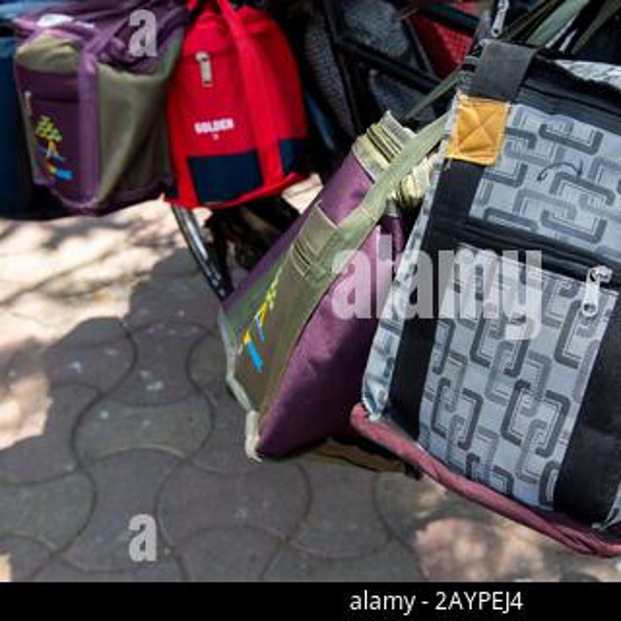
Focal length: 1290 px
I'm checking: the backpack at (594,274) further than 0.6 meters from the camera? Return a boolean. true
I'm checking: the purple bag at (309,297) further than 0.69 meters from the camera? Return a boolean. true
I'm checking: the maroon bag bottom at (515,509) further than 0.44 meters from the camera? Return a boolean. true
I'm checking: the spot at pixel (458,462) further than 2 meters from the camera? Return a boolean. false
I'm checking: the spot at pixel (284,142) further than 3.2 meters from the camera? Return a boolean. false
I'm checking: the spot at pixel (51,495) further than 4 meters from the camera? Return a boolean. false
